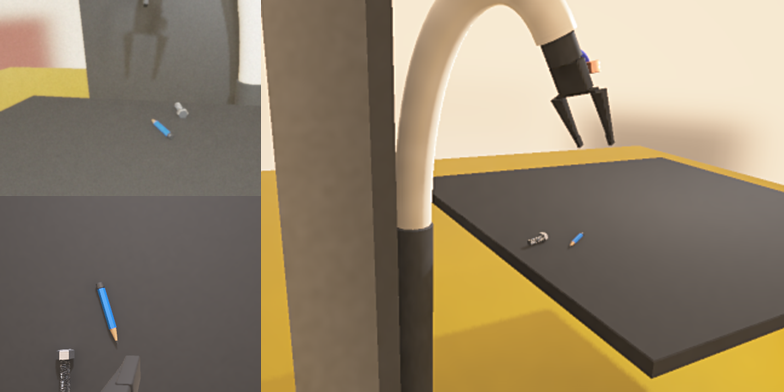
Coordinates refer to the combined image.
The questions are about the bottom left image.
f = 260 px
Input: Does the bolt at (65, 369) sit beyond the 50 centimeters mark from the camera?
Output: nope
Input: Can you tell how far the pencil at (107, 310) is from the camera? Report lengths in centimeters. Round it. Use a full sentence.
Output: In this image, the depth of the pencil at (107, 310) is roughly 34 centimeters.
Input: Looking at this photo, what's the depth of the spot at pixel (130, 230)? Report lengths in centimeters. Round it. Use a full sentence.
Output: The image puts the spot at pixel (130, 230) at a depth of 37 centimeters.
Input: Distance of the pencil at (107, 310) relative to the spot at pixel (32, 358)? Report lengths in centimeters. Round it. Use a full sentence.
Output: Taking depth into account, the spot at pixel (32, 358) and the pencil at (107, 310) are 11 centimeters apart.
